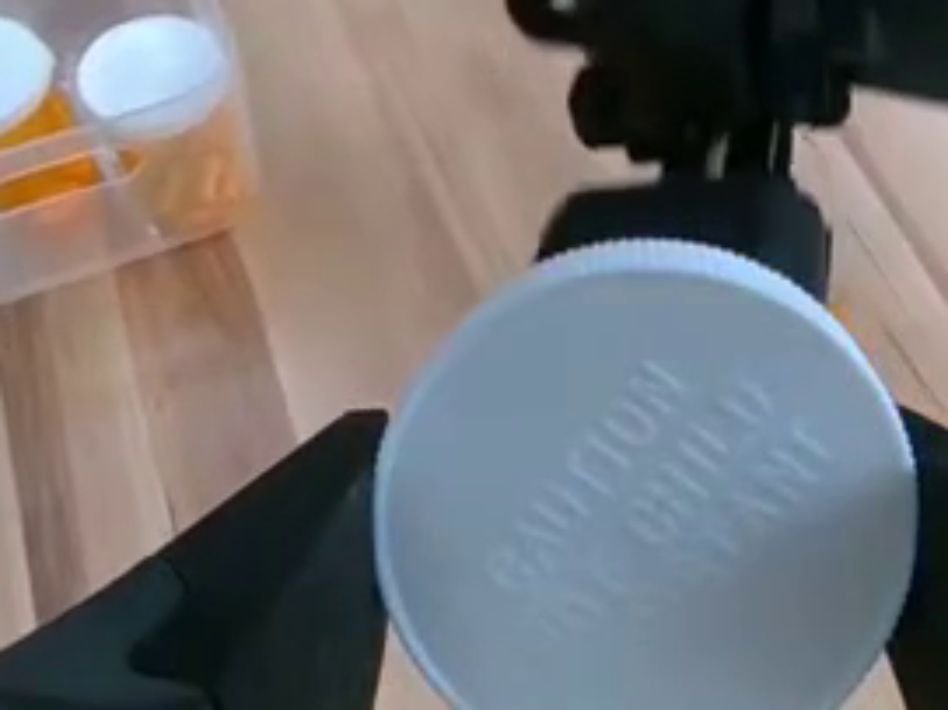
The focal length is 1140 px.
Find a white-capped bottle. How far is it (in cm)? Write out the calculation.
Position in the image: (645, 508)
Edge pixels: (459, 327), (837, 706)
Span in the image = √((837 − 459)² + (706 − 327)²) = 535 px
True span ≈ 4.4 cm
Depth = focal length × true span / span in the image = 1140 × 4.4 / 535 = 9.4 cm
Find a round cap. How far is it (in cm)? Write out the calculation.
Position in the image: (439, 550)
Edge pixels: (451, 701), (844, 333)
Span in the image = √((844 − 451)² + (701 − 333)²) = 538 px
True span ≈ 4.4 cm
Depth = focal length × true span / span in the image = 1140 × 4.4 / 538 = 9.3 cm
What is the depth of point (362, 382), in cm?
37.7
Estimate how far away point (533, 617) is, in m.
0.093
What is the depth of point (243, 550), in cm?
7.5
